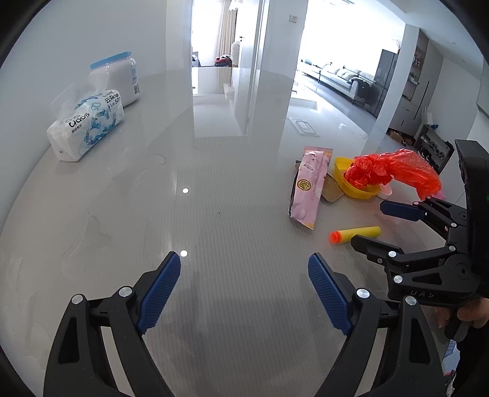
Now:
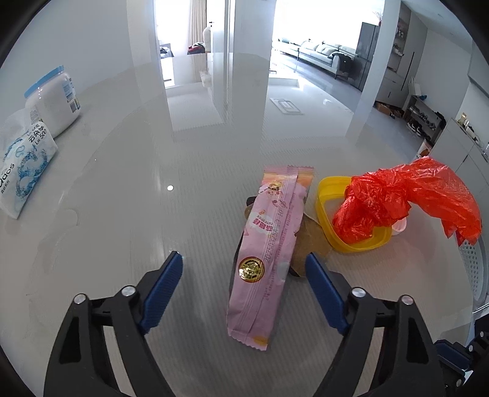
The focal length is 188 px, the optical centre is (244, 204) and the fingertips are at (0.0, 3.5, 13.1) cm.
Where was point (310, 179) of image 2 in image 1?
[330, 155]
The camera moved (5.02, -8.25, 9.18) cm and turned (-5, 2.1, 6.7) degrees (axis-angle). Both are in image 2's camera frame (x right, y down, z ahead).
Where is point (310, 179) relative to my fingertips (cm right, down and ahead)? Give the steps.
Same point in image 1: (330, 155)
Lens distortion: too large to triangulate
Depth by eye ≈ 14.3 cm
Right of the camera ≈ 5.3 cm
Down from the camera ≈ -2.0 cm
Offset = (right, down, depth) - fingertips = (5.3, -2.0, 14.3) - (0.0, 3.5, 13.1) = (5.3, -5.5, 1.2) cm
Would closing now pinch that exact spot? no
